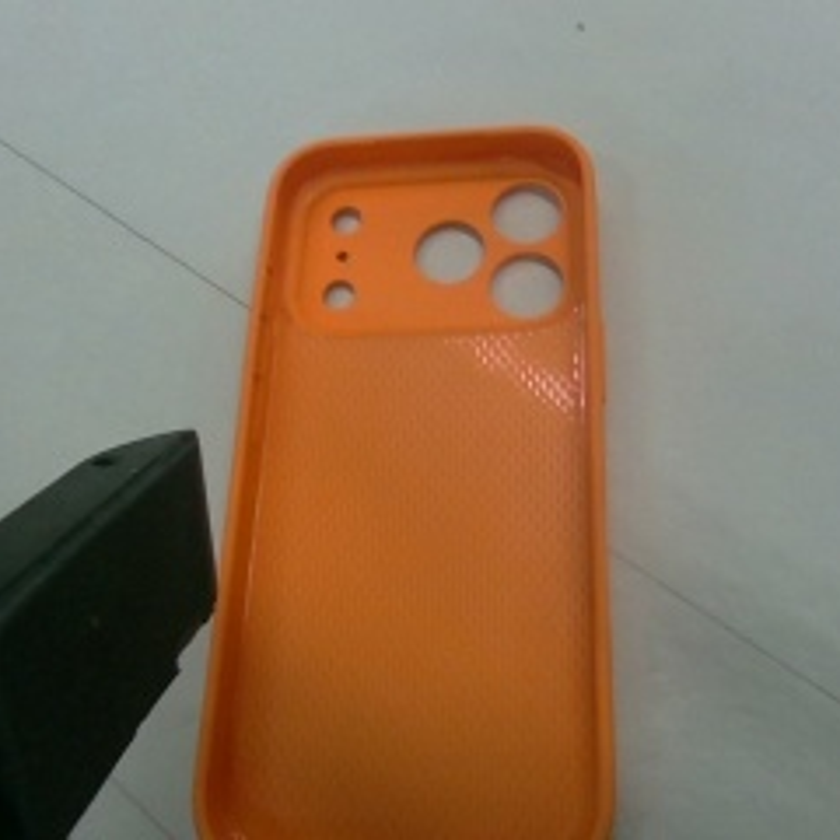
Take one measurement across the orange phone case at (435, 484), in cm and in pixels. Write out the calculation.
Physical size ≈ 7.8 cm
Edge pixels: (232, 484), (603, 484)
Apparent size = 603 - 232 = 371 px
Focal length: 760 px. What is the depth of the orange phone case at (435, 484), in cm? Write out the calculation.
Distance from the camera = focal length · physical size / apparent size = 760 · 7.8 / 371 = 16.0 cm
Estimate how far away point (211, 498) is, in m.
0.164
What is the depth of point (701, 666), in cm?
14.3
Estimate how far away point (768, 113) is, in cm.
18.6
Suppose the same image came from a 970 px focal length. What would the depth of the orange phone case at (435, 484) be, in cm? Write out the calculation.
Distance from the camera = focal length · physical size / apparent size = 970 · 7.8 / 371 = 20.4 cm
